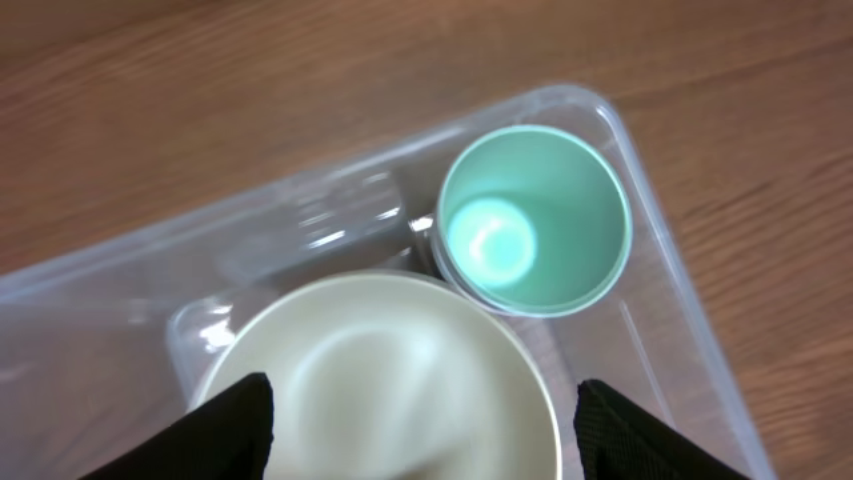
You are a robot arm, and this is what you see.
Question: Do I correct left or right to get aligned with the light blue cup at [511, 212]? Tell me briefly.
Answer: The lateral correction needed for the light blue cup at [511, 212] is to the right.

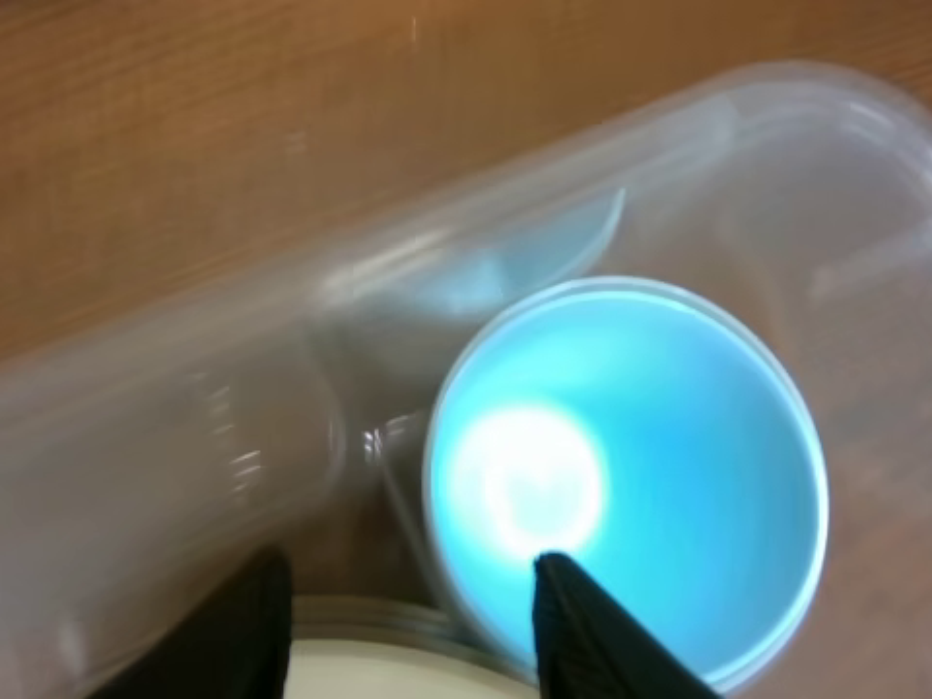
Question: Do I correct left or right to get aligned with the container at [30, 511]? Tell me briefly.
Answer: The lateral correction needed for the container at [30, 511] is to the left.

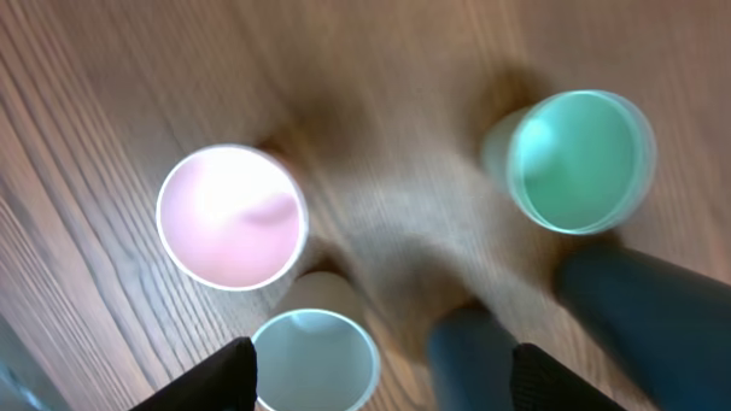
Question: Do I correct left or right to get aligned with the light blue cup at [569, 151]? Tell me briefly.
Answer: The lateral correction needed for the light blue cup at [569, 151] is to the right.

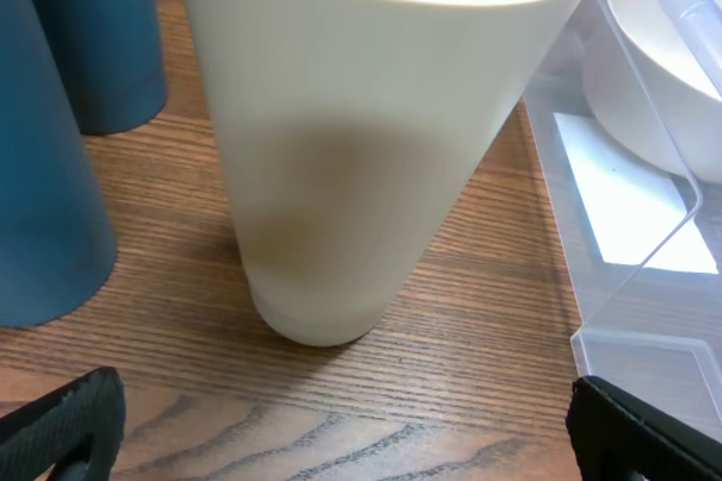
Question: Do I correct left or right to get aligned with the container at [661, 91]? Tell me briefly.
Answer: The lateral correction needed for the container at [661, 91] is to the right.

